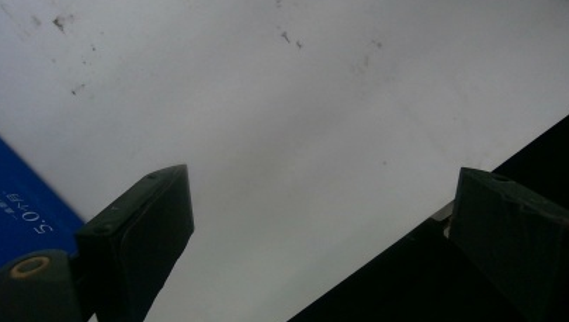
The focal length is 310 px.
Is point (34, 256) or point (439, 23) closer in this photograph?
point (34, 256)

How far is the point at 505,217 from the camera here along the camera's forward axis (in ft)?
0.239

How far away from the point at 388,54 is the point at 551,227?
164 mm

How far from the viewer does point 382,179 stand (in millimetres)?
216

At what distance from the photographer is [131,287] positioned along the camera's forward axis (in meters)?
0.066

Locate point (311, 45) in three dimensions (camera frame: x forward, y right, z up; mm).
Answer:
(200, 18, 76)

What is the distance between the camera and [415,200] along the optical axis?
21.9cm

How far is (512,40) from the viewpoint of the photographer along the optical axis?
201 millimetres

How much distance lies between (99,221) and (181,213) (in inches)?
1.12

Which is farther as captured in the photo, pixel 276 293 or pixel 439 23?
pixel 276 293

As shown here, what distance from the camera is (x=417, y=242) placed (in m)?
0.225

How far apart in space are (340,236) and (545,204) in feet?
0.534

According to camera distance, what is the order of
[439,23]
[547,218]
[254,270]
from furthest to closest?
[254,270] > [439,23] > [547,218]

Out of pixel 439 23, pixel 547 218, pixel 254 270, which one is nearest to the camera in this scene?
pixel 547 218

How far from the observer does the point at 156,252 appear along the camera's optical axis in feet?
0.253

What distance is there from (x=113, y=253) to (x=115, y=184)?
0.175m

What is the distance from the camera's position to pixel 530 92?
0.207 metres

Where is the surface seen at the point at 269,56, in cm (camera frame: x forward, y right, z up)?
(20.1, -1.0, 6.9)

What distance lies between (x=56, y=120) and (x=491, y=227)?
0.247m

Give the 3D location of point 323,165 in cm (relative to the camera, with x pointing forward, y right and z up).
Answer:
(21.4, 2.8, -0.3)

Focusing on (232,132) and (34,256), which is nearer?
(34,256)

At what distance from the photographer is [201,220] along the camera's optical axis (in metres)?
0.220

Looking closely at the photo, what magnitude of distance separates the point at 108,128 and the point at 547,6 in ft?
0.997
